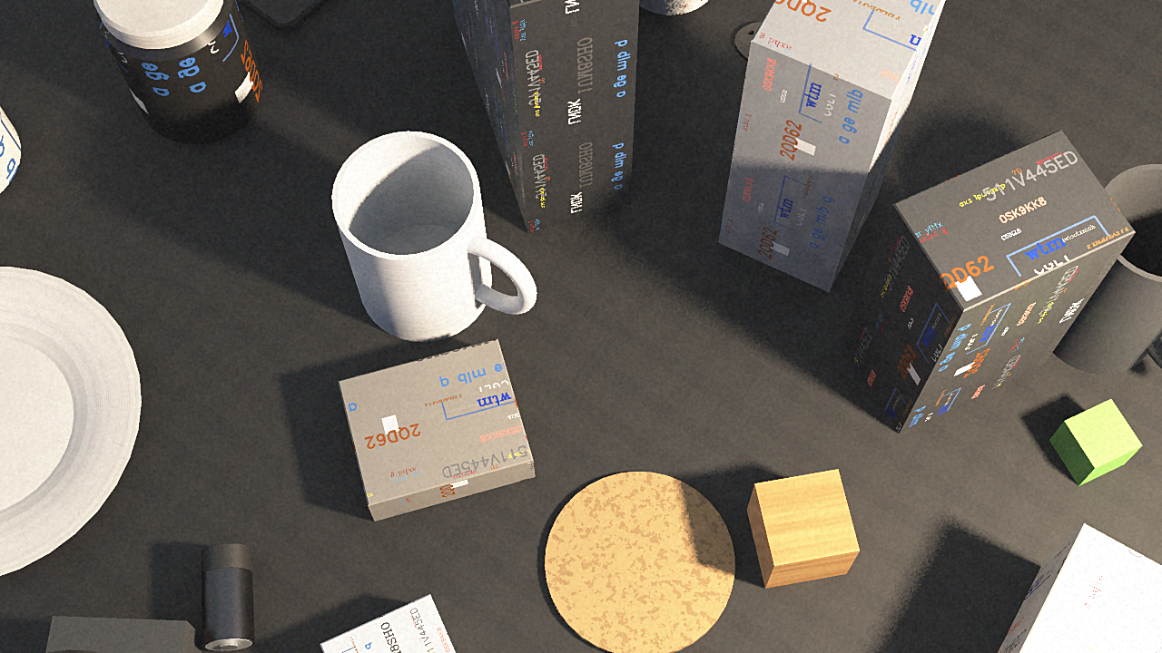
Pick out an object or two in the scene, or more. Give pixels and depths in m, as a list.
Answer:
- block [1095, 442]: 0.793 m

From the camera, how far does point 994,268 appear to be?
0.691 m

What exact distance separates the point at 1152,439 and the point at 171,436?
53.6cm

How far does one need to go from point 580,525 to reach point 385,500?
10.4 centimetres

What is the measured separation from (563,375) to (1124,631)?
31.8 centimetres

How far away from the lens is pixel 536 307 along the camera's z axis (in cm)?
86.0

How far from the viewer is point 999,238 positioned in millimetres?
698

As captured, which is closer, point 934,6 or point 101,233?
point 934,6

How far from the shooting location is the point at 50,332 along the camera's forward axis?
846 millimetres

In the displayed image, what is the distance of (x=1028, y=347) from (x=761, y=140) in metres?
0.181

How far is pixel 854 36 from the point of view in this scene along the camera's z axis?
694 millimetres

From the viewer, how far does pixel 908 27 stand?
0.696 metres

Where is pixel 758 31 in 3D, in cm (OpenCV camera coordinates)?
(8.2, -13.6, 69.5)

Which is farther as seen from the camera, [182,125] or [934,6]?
[182,125]

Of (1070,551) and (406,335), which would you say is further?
(406,335)

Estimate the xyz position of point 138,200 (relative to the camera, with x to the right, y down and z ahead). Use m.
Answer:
(-0.261, -0.074, 0.891)

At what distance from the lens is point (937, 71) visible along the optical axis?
92.4cm

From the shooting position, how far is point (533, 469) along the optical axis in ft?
2.642
